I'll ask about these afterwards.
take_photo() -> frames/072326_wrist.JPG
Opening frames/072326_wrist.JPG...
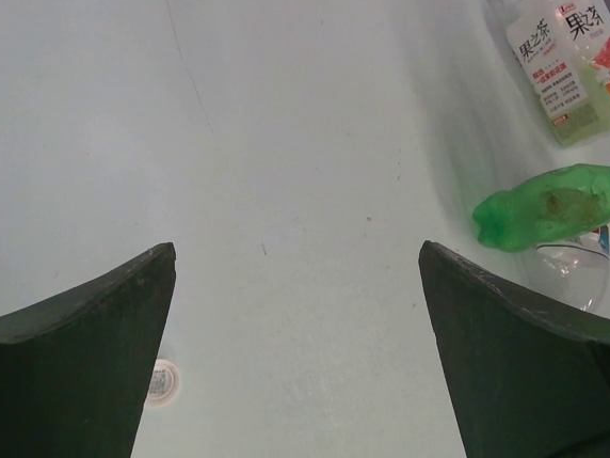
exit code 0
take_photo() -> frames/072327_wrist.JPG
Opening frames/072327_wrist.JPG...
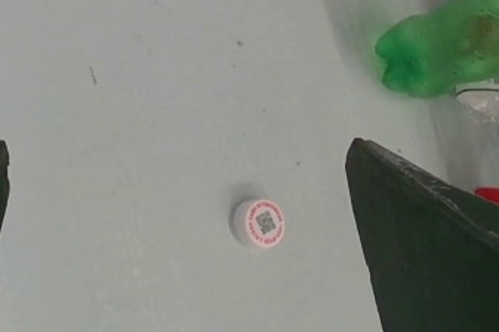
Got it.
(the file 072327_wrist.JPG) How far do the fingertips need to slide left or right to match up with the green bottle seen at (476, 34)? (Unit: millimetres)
Right 183 mm.
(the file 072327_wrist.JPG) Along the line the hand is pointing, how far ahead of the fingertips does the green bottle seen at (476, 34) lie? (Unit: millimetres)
~169 mm.
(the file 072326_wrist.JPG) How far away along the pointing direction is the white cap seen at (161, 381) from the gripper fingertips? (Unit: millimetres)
~7 mm.
